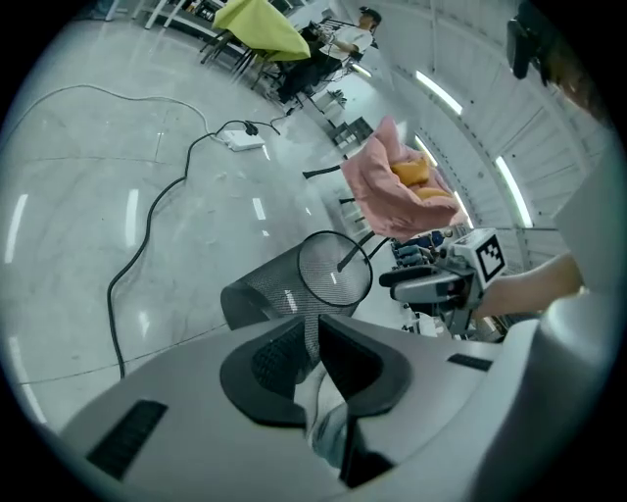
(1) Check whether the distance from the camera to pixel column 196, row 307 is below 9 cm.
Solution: No.
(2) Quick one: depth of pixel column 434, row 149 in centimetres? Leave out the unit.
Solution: 337.0
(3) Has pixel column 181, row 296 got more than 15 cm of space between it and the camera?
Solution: Yes.
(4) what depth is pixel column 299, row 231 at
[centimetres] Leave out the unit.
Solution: 58.3
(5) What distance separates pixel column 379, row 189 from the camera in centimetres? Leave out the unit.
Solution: 58.8
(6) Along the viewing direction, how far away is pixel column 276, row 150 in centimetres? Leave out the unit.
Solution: 73.2
